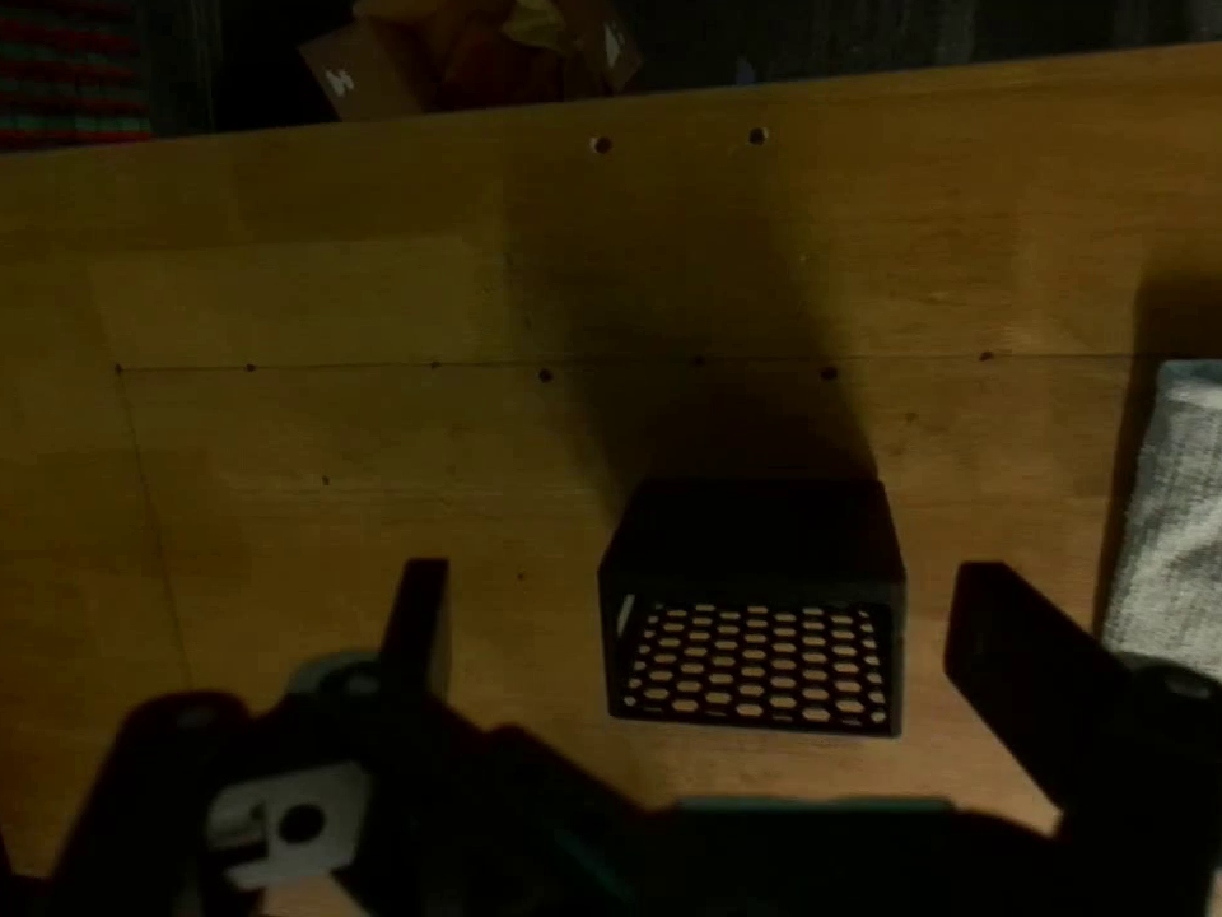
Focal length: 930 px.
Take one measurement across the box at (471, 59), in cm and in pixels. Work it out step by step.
True span: about 44.4 cm
Edge pixels: (304, 59), (640, 59)
Span in pixels = 640 - 304 = 336 px
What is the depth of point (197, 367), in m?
0.62
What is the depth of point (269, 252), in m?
0.58
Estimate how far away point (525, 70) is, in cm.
136.8
